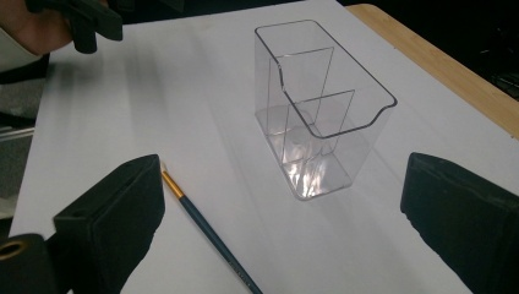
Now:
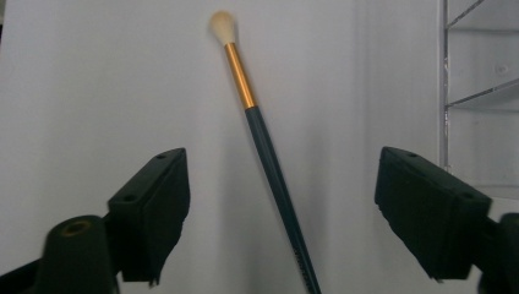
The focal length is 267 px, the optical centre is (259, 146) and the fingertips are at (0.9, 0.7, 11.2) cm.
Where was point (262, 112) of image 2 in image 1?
[191, 200]
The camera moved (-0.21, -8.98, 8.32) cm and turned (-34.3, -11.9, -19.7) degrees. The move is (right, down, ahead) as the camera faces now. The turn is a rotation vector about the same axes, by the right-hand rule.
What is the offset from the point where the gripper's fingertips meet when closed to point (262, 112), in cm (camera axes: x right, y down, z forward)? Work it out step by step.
Match in image 1: (191, 200)
Lens distortion: small
With the camera's turn undone = (191, 200) rotated by (34.3, 11.9, 19.7) degrees = (260, 18)
Parallax in y = 18 - 112 = -94 px
Pixels from centre = 18 - 146 = -128 px
Depth = (focal length * move down - pixels from centre * move ahead) / parallax = (267 * (-8.98) - (-128) * 8.32) / (-94) = (-2397.66 - (-1064.96)) / (-94) = -1332.7 / (-94) = 14.2 cm
Right of the camera = (x - centre x) * depth / focal length = (262 - 259) * 14.2 / 267 = 0.2 cm
Down from the camera = (y - centre y) * depth / focal length = (112 - 146) * 14.2 / 267 = -1.8 cm
Offset = (right, down, depth) - fingertips = (0.2, -1.8, 14.2) - (0.9, 0.7, 11.2) = (-0.7, -2.5, 3.0) cm
Would closing now pinch that exact spot? no
